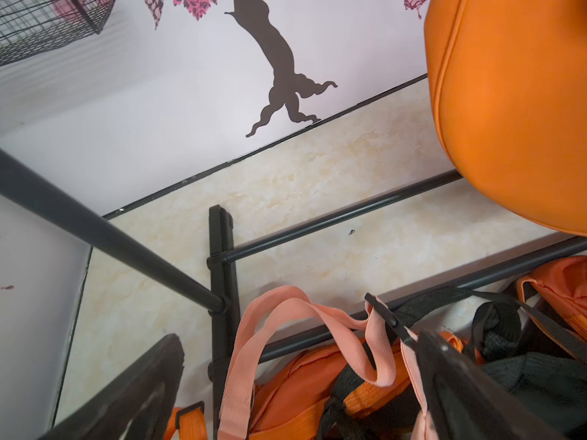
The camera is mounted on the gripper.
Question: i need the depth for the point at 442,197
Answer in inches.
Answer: 16.9in, roughly.

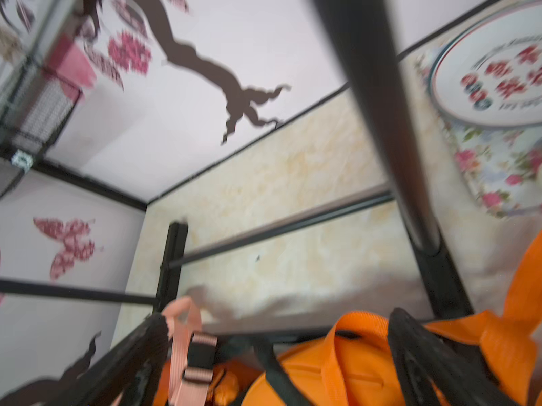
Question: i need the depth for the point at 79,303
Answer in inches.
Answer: 27.3in, roughly.

